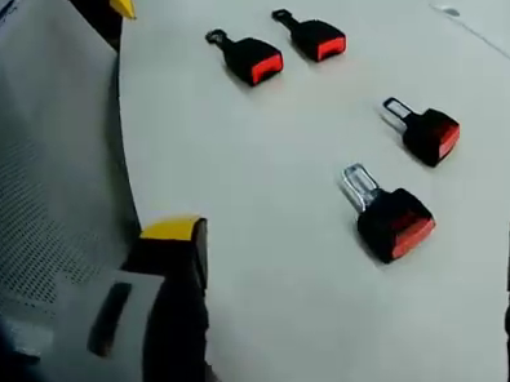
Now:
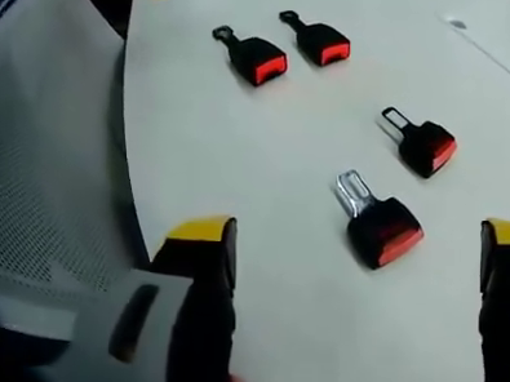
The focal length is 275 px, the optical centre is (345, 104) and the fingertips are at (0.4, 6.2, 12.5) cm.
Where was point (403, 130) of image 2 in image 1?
[405, 120]
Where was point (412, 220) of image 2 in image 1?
[423, 210]
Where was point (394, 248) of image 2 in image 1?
[406, 240]
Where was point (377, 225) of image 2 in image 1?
[387, 217]
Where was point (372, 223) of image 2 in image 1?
[382, 216]
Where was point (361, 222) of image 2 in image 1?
[370, 216]
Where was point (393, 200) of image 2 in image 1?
[401, 191]
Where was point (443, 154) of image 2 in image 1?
[448, 140]
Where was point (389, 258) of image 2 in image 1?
[402, 251]
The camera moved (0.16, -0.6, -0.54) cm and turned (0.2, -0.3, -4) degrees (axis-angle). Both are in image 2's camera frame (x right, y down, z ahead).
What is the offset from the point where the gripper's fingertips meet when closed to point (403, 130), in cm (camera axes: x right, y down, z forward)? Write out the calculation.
In image 1: (405, 120)
Lens distortion: small
Corrected for the turn = (405, 120) rotated by (-0.2, 0.3, 4) degrees = (405, 125)
Shift in y = 125 - 130 = -5 px, too small to triangulate
Estimated depth: about 27.9 cm
Right of the camera: about 6.1 cm
Down from the camera: about 2.8 cm
Offset = (right, down, depth) - fingertips = (6.1, 2.8, 27.9) - (0.4, 6.2, 12.5) = (5.7, -3.4, 15.4) cm
Between the fingers? no
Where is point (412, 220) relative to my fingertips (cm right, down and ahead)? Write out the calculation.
In image 1: (423, 210)
Lens distortion: too large to triangulate
Estimated depth: about 20.3 cm
Right of the camera: about 5.4 cm
Down from the camera: about 9.4 cm
Offset = (right, down, depth) - fingertips = (5.4, 9.4, 20.3) - (0.4, 6.2, 12.5) = (5.0, 3.2, 7.8) cm
Between the fingers? no
